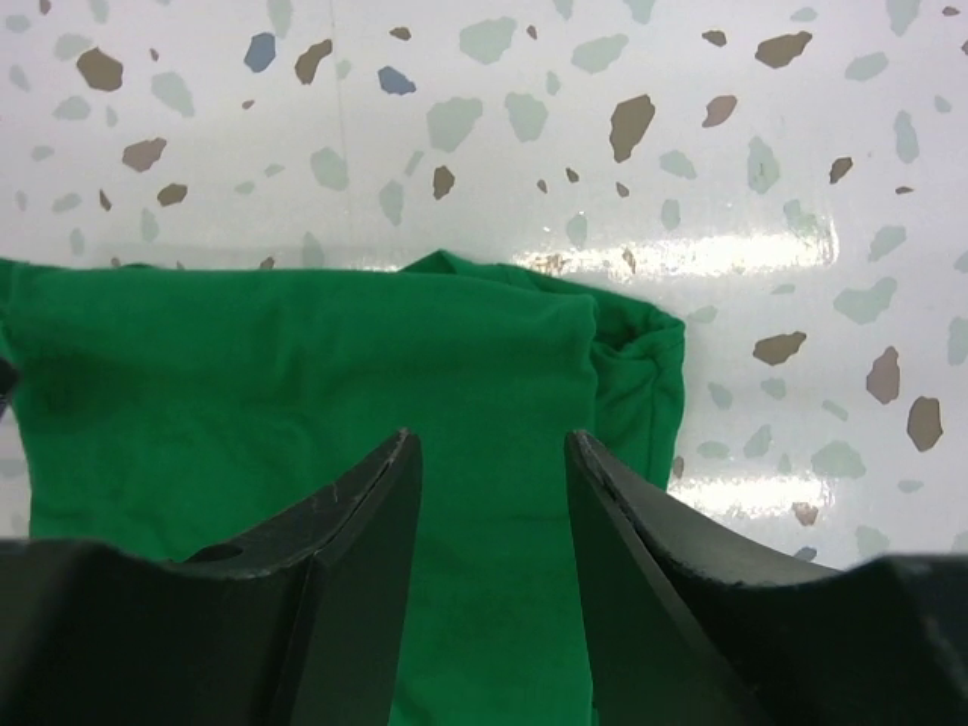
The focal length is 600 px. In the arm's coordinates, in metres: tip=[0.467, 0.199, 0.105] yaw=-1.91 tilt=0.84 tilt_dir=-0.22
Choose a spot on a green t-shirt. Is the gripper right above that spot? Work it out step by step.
Green t-shirt: at (227, 378)
Going straight down, the gripper lands at: (516, 414)
Gap right in the picture ≈ -0.103 m
Gap up in the picture ≈ 0.012 m
Picture right, in the arm's axes = (cos(yaw), sin(yaw)) = (cos(-1.91), sin(-1.91)) = (-0.333, -0.943)
Picture up, in the arm's axes = (-sin(yaw), cos(yaw)) = (0.943, -0.333)
Move = gap right · picture right + gap up · picture up = -0.103 · (-0.333, -0.943) + 0.012 · (0.943, -0.333) = (0.046, 0.093) m
New position = tip + move = (0.467, 0.199) + (0.046, 0.093) = (0.513, 0.292) m
Distance to move = √(0.046² + 0.093²) = 0.104 m
Lined up (within 0.02 m)? 0.104 ≥ 0.02, so no
